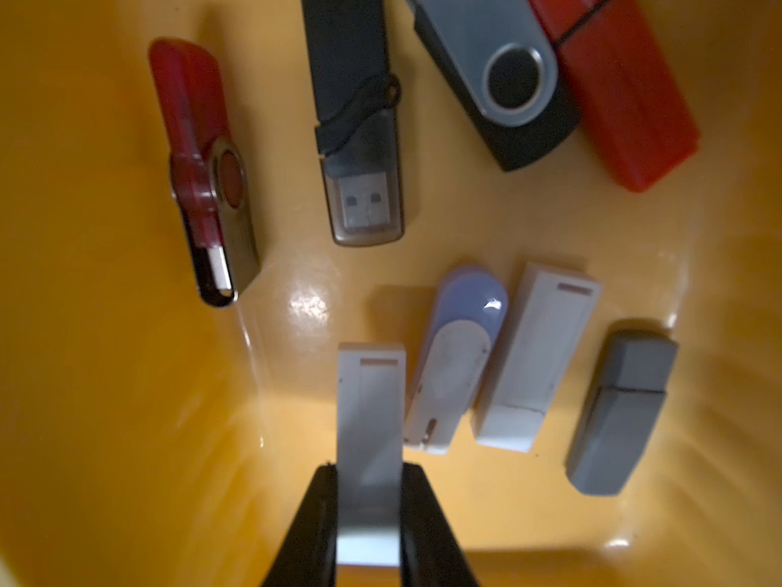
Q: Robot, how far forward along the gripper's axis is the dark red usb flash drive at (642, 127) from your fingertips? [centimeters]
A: 2 cm.
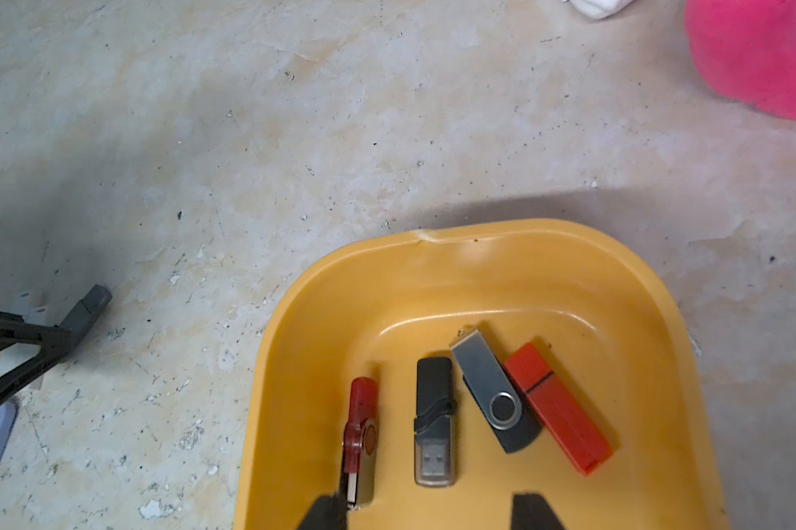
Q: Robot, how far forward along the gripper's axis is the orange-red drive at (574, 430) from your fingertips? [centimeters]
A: 8 cm.
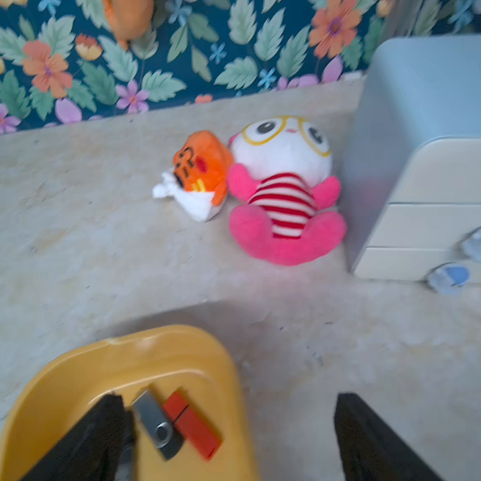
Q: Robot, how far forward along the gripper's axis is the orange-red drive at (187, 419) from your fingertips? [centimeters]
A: 9 cm.
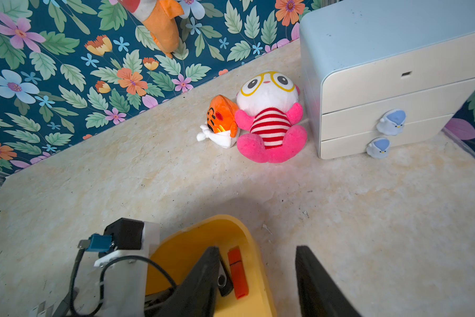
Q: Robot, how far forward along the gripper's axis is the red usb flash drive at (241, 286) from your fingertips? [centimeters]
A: 8 cm.
